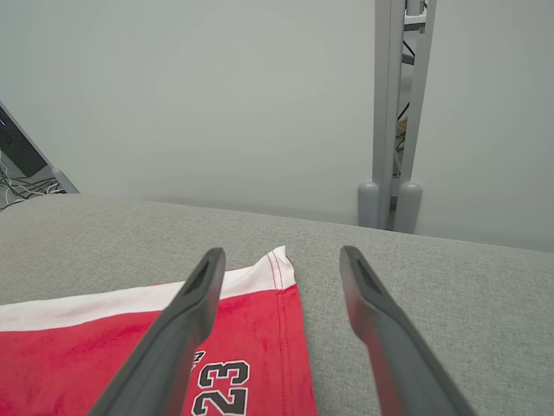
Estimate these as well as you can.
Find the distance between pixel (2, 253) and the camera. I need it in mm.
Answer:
390 millimetres
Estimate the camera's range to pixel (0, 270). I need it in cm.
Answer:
36 centimetres
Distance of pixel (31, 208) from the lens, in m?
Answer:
0.50 metres
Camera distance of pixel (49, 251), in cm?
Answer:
37 centimetres
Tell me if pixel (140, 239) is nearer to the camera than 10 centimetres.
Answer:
no
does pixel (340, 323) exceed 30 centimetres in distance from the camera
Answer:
no
